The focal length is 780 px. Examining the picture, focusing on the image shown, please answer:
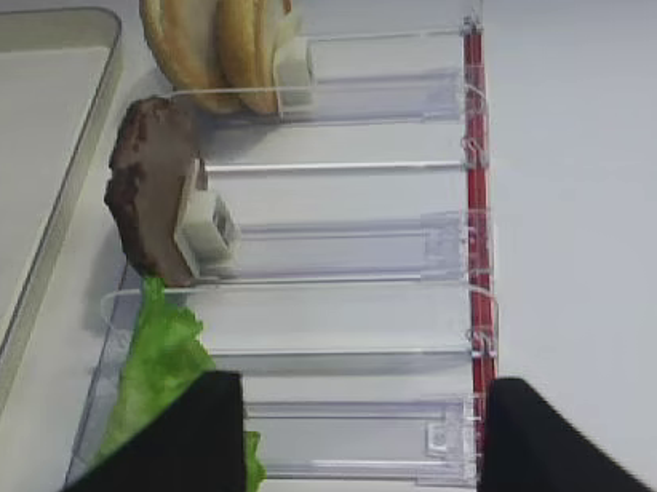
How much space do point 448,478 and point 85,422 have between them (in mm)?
170

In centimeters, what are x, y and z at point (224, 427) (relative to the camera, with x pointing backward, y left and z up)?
(-10.4, 1.4, -2.4)

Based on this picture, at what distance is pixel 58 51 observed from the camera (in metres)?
0.55

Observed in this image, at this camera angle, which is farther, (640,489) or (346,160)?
(346,160)

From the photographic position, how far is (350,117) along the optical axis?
18.31 inches

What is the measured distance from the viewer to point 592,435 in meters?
0.33

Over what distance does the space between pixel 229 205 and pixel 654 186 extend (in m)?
0.23

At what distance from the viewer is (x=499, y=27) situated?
0.49m

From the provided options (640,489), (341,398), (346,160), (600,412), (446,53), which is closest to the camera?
(640,489)

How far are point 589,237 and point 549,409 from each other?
302 millimetres

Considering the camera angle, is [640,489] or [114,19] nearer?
[640,489]

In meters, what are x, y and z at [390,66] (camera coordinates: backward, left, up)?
(-0.486, -0.039, 0.112)

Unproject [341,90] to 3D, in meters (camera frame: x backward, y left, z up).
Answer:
(-0.480, -0.008, 0.096)

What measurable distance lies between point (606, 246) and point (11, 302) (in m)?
0.31

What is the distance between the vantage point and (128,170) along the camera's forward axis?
34.0 centimetres

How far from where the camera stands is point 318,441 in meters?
0.35

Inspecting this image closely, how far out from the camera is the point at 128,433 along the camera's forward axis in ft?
0.99

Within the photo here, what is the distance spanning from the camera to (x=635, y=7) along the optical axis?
482mm

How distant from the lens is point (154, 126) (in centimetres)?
35.8

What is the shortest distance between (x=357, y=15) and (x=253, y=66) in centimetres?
13.9

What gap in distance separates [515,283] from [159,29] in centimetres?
22.2

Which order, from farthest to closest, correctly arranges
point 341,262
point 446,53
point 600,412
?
point 446,53 → point 341,262 → point 600,412
